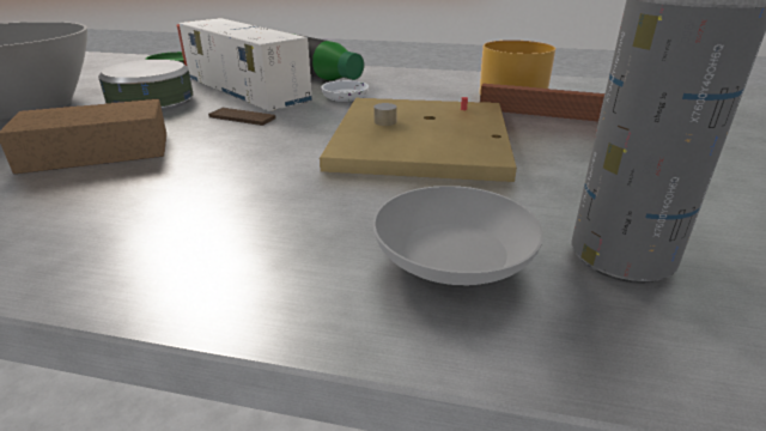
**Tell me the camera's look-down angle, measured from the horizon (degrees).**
30

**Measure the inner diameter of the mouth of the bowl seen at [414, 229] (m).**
0.085

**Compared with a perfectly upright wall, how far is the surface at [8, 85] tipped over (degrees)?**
27

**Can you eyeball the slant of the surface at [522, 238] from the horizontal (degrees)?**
42

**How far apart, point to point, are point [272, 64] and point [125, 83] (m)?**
0.140

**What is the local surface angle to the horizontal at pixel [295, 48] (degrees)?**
90

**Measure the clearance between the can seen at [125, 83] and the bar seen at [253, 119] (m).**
0.048

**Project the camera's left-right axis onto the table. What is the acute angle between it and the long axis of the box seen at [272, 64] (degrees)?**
46

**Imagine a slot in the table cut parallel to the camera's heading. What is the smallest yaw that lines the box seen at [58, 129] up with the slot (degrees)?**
71

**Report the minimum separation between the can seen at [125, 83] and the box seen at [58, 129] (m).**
0.067

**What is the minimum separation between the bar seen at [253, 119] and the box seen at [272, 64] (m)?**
0.016

